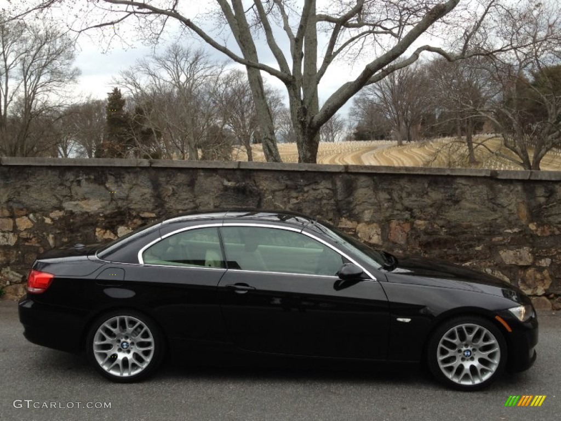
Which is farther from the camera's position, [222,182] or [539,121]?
[539,121]

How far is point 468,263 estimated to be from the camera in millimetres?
6824

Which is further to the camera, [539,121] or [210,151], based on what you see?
[210,151]

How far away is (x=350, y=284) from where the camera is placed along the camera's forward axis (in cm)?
386

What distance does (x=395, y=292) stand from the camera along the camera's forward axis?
151 inches

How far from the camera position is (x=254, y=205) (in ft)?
23.0

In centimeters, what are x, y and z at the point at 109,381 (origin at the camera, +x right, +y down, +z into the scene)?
(-136, 136, 390)

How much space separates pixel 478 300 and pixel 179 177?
4506 millimetres

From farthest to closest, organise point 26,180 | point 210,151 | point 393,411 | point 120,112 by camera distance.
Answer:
point 120,112 → point 210,151 → point 26,180 → point 393,411

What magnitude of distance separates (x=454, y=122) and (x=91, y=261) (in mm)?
28907

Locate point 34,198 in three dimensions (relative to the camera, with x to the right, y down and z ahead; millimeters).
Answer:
(-3409, -163, 6793)

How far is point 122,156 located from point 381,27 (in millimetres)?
34442

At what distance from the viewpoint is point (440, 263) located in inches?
183

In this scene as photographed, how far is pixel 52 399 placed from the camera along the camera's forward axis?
3.59 meters

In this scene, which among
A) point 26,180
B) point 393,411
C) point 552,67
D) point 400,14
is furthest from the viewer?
point 552,67

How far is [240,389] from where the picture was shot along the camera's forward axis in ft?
12.4

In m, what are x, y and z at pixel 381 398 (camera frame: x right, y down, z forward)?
(0.75, 1.40, 3.66)

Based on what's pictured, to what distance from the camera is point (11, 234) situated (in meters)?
6.77

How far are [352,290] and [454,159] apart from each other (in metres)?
28.9

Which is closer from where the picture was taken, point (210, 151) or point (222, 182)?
point (222, 182)

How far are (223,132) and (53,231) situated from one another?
111ft

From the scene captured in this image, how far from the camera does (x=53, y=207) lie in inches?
269

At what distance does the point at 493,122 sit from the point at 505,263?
68.5 feet
